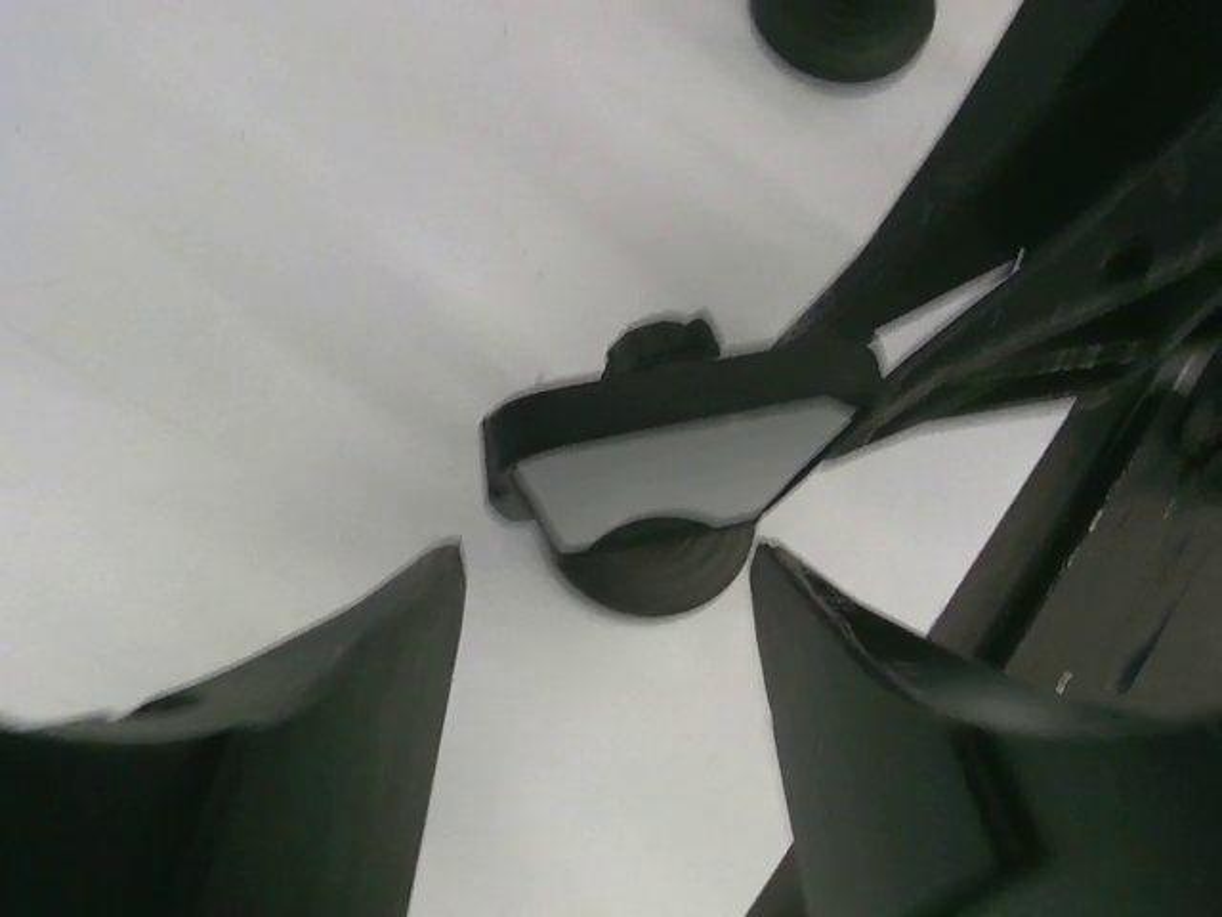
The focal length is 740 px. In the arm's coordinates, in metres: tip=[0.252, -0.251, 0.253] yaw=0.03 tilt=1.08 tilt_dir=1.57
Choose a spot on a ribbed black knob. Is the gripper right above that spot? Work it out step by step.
Ribbed black knob: at (833, 39)
Going straight down, the gripper lands at: (594, 597)
Gap right in the image: about 0.143 m
Gap up in the image: about 0.326 m
Image right, in the arm's axes = (cos(yaw), sin(yaw)) = (cos(0.03), sin(0.03)) = (1.000, 0.030)
Image up, in the arm's axes = (-sin(yaw), cos(yaw)) = (-0.030, 1.000)
Move = gap right * image right + gap up * image up = 0.143 * (1.000, 0.030) + 0.326 * (-0.030, 1.000) = (0.133, 0.330) m
Goal = tip + move = (0.252, -0.251) + (0.133, 0.330) = (0.385, 0.079) m
Distance to move = sqrt(0.133^2 + 0.330^2) = 0.356 m
Lined up (within 0.02 m)? 0.356 >= 0.02, so no
